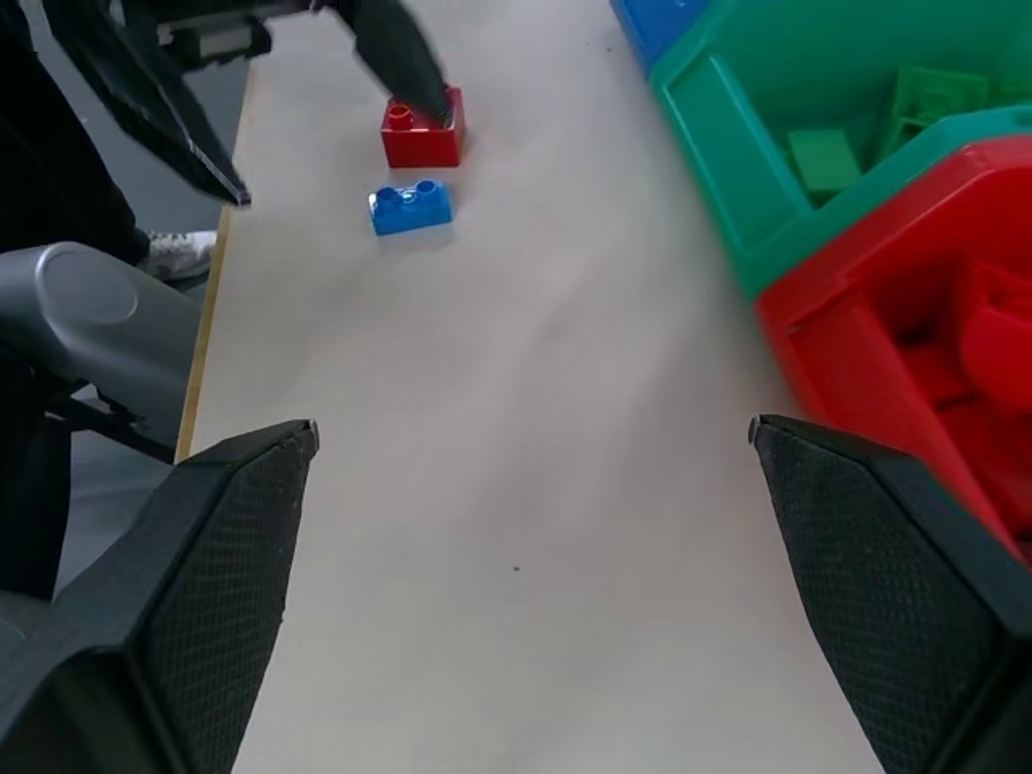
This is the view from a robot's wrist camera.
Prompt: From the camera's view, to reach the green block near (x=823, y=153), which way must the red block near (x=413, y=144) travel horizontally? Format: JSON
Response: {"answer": "right"}

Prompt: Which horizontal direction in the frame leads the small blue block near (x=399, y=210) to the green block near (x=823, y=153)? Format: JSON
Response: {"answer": "right"}

